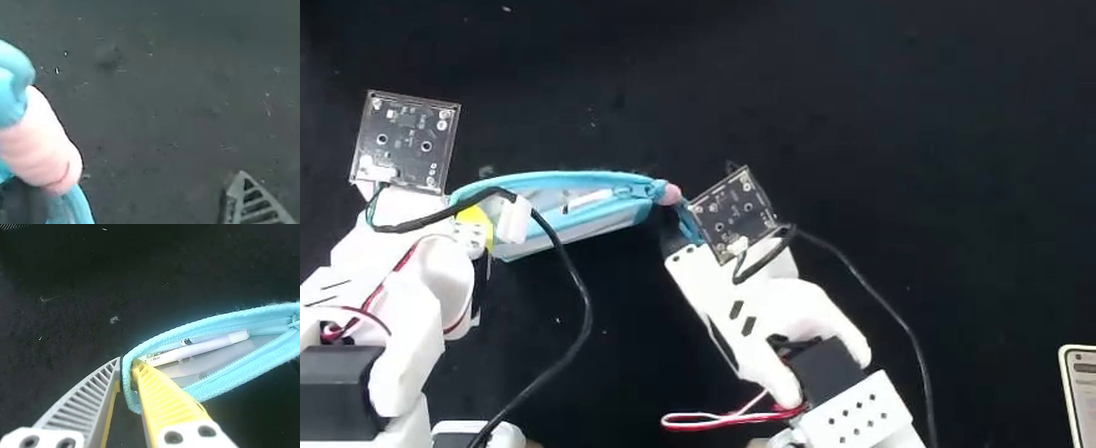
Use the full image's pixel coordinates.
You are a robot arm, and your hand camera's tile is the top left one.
[INFO] range offset the surface at (200, 67) behind the surface at (297, 209): 49 millimetres
[INFO] the surface at (214, 146) ↔ the surface at (297, 209) distance: 56 millimetres
[INFO] depth of the surface at (211, 90): 320 millimetres
[INFO] range to the surface at (107, 44): 323 millimetres
[INFO] distance camera to the surface at (251, 161): 293 millimetres
